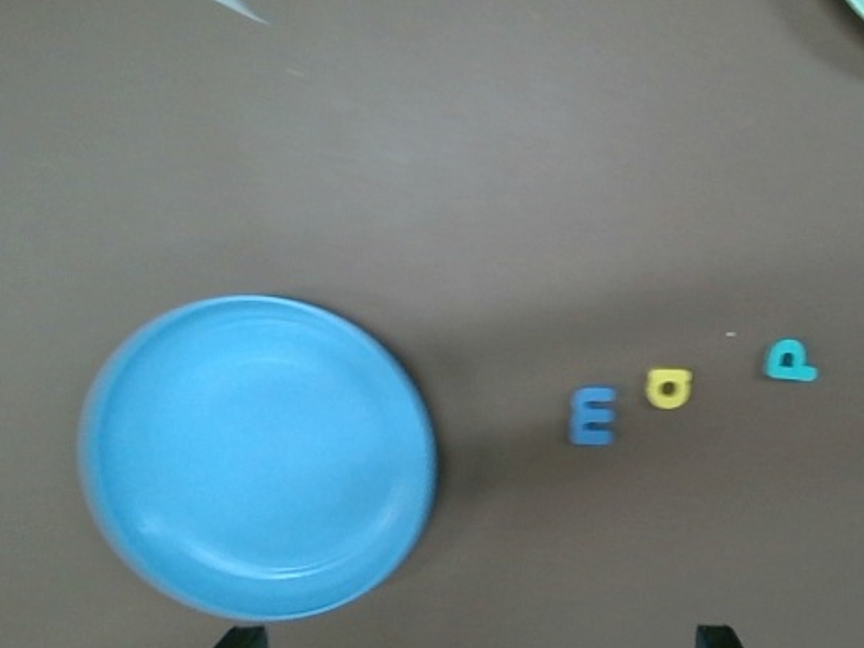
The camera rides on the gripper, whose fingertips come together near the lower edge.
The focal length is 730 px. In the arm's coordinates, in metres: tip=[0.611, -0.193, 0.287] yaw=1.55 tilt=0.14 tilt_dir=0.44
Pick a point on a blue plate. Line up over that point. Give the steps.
Blue plate: at (258, 458)
Going straight down, the gripper lands at: (482, 370)
Gap right in the image ≈ -0.137 m
Gap up in the image ≈ -0.049 m
Image right, in the arm's axes = (cos(yaw), sin(yaw)) = (cos(1.55), sin(1.55)) = (0.021, 1.000)
Image up, in the arm's axes = (-sin(yaw), cos(yaw)) = (-1.000, 0.021)
Move = gap right × image right + gap up × image up = -0.137 × (0.021, 1.000) + (-0.049) × (-1.000, 0.021) = (0.046, -0.138) m
New position = tip + move = (0.611, -0.193) + (0.046, -0.138) = (0.657, -0.331) m
Length of the move = √(0.046² + (-0.138)²) = 0.145 m
Lined up before moving (within 0.02 m)? 0.145 ≥ 0.02, so no
